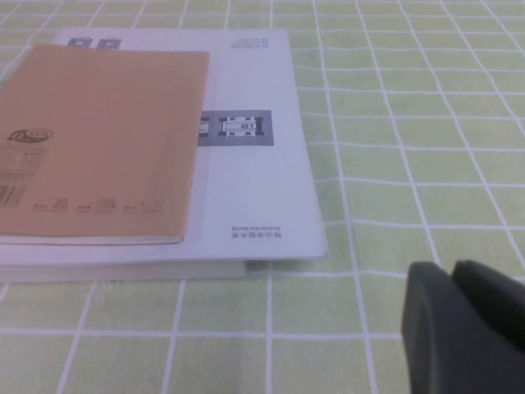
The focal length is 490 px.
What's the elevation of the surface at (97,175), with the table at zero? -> 29 millimeters.
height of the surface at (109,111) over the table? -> 30 millimeters.
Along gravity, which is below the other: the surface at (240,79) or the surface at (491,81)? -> The surface at (491,81).
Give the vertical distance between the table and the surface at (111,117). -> 30 millimeters.
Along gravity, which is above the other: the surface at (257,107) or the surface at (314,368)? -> The surface at (257,107).
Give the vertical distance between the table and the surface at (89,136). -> 30 millimeters.
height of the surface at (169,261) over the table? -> 18 millimeters.
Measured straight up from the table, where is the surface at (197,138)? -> 22 millimeters.
